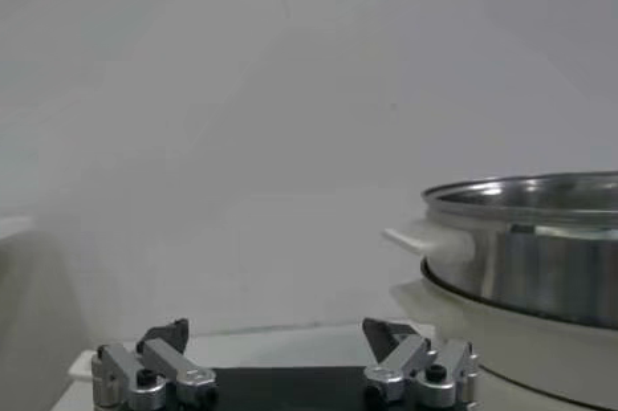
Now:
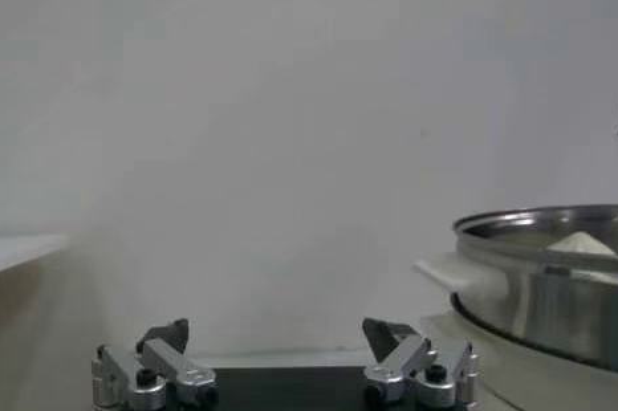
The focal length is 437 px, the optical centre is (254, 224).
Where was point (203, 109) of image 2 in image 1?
[172, 84]
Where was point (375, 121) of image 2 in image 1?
[347, 95]
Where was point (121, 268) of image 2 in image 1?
[91, 249]
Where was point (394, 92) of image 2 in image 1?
[365, 65]
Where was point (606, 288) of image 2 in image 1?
[568, 242]
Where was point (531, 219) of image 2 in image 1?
[498, 189]
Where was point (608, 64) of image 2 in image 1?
[571, 37]
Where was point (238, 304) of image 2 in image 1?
[212, 283]
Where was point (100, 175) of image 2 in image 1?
[66, 154]
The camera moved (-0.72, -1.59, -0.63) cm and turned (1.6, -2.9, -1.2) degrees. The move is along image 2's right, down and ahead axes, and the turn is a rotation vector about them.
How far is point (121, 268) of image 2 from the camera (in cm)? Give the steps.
In image 1: (91, 249)
Lens distortion: small
Without the rotation = (91, 249) rotated by (-1.6, 2.9, 1.2) degrees = (115, 258)
Parallax in y = 258 - 268 = -10 px
Pixels from centre = 258 - 224 = 34 px
Depth = (focal length * move down - pixels from centre * move ahead) / parallax = (437 * (-1.59) - 34 * (-0.63)) / (-10) = (-694.83 - (-21.42)) / (-10) = -673.41 / (-10) = 67.3 cm
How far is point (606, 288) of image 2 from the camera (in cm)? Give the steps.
In image 1: (568, 242)
Lens distortion: small
Without the rotation = (568, 242) rotated by (-1.6, 2.9, 1.2) degrees = (603, 262)
Parallax in y = 262 - 288 = -26 px
Pixels from centre = 262 - 224 = 38 px
Depth = (focal length * move down - pixels from centre * move ahead) / parallax = (437 * (-1.59) - 38 * (-0.63)) / (-26) = (-694.83 - (-23.94)) / (-26) = -670.89 / (-26) = 25.8 cm
